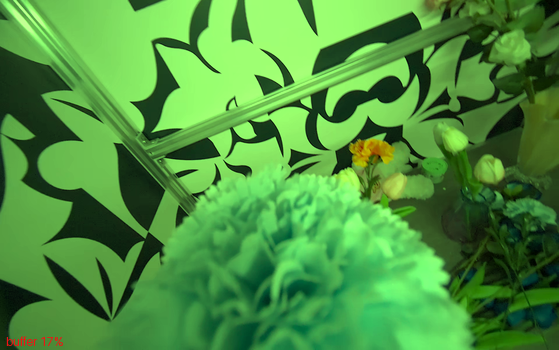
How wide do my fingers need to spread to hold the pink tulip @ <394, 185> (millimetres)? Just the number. 41
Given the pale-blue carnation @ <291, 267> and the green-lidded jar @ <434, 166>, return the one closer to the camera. pale-blue carnation
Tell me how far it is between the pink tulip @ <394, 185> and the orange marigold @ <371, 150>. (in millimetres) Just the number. 64
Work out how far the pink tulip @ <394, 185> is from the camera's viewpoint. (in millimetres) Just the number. 313
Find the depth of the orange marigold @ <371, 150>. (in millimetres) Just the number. 334
